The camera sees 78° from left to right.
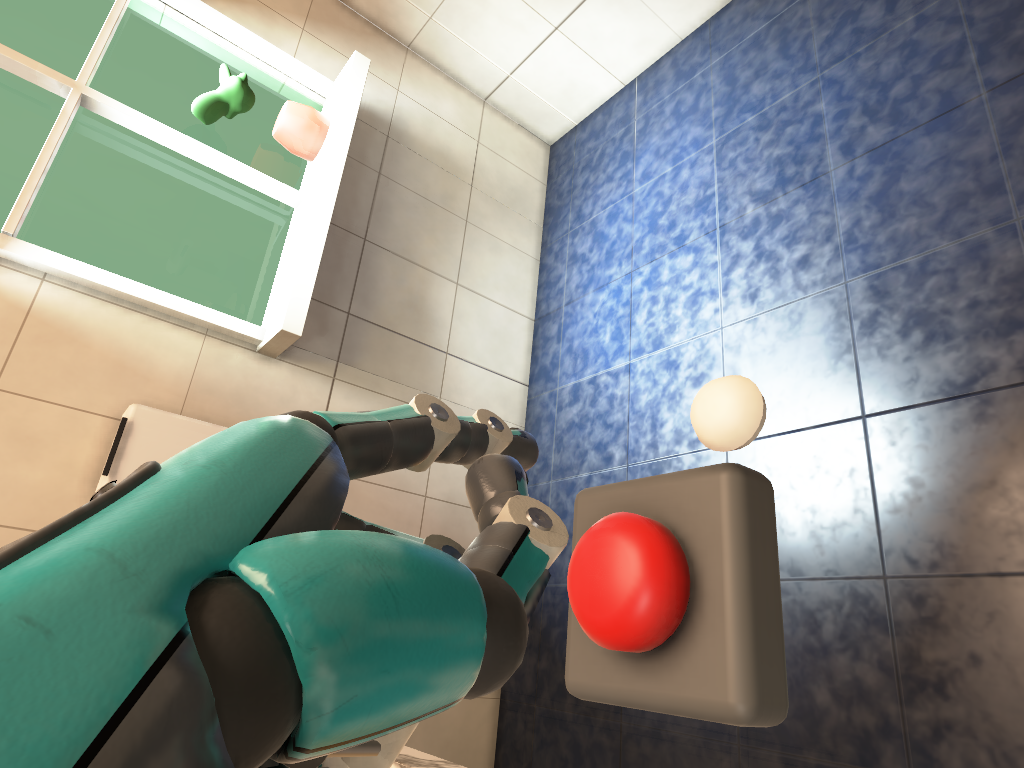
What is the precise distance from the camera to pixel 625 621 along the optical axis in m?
0.298

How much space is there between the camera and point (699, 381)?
1.559 meters

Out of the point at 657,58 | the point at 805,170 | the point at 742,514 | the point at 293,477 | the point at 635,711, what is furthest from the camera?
the point at 657,58

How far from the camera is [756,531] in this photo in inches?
12.02

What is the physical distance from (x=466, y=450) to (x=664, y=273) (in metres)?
1.747

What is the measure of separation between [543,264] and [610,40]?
760 millimetres

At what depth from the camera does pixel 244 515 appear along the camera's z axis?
0.207 feet

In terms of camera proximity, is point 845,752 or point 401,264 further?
point 401,264

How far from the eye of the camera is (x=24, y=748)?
0.126 ft

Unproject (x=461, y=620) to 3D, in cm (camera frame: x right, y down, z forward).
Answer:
(-0.5, 2.5, 6.6)

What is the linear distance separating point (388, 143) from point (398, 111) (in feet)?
0.472

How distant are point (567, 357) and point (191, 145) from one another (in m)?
1.180

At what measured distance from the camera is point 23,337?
1.290 meters

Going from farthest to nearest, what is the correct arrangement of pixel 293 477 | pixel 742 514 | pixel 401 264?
pixel 401 264 → pixel 742 514 → pixel 293 477

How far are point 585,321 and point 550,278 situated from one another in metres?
0.311

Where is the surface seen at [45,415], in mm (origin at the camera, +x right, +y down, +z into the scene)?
(-944, 64, 1280)

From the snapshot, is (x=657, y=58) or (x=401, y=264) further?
(x=657, y=58)

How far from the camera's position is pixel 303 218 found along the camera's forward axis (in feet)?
5.362

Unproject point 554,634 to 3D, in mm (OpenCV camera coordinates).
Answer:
(113, 664, 1677)

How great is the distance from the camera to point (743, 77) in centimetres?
177.7

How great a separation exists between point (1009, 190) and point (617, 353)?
0.946 metres

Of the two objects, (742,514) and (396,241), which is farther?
(396,241)

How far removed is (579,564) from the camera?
329mm
